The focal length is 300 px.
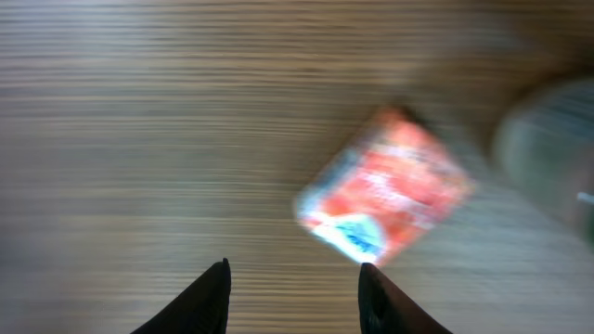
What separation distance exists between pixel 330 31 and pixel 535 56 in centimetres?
10.0

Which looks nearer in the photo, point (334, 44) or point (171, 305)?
point (171, 305)

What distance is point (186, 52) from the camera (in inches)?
5.71

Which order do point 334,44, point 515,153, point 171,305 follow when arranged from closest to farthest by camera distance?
point 171,305 → point 334,44 → point 515,153

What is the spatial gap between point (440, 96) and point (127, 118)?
0.538ft

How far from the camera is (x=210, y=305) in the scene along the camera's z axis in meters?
0.07

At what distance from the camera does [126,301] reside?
22.2 cm

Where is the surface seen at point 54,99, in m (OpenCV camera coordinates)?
(-0.126, -0.035, 0.156)

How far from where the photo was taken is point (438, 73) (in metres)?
0.15

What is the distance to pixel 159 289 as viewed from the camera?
0.21m

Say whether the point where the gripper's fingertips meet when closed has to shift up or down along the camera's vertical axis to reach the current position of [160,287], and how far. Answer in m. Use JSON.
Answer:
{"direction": "down", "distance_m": 0.052}

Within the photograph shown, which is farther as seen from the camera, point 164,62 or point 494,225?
point 494,225

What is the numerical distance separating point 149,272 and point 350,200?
15.2cm

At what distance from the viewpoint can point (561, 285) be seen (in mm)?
207

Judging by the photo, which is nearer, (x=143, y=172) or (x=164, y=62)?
(x=164, y=62)

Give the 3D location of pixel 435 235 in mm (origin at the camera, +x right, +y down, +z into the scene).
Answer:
(90, 44, 190)

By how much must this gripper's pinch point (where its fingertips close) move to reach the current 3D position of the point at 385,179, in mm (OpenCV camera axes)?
(44, -29, 50)

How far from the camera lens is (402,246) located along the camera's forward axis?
0.639 feet

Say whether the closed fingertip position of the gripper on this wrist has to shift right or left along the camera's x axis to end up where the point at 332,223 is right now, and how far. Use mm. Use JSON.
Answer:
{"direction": "right", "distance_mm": 20}

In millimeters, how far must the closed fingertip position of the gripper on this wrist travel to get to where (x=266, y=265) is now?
115

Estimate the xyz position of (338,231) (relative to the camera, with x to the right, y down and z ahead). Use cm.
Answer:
(2.3, 3.4, 15.7)

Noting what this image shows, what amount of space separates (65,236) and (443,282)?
0.841ft

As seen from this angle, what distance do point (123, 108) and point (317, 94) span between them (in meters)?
0.10

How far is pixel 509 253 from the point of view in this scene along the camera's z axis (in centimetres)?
19.6

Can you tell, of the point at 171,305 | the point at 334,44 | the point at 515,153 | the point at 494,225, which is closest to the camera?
the point at 171,305

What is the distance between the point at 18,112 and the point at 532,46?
26.3 cm

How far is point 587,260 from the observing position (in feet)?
0.65
